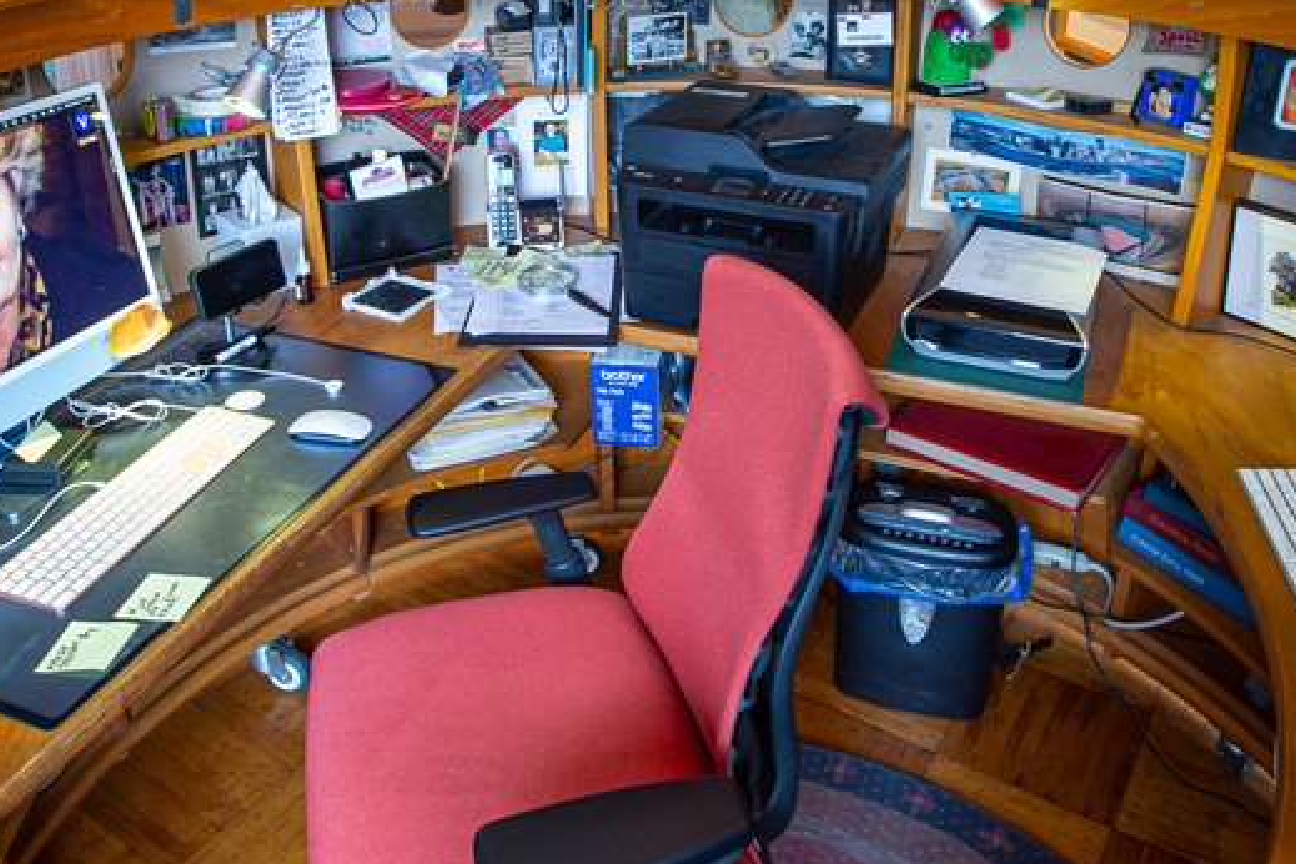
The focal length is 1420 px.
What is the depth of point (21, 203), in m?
1.672
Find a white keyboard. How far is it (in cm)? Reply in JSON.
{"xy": [126, 510], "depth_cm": 165.3}
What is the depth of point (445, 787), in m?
1.443
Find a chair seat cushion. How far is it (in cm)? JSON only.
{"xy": [468, 762], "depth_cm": 147.3}
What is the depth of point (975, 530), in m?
2.063
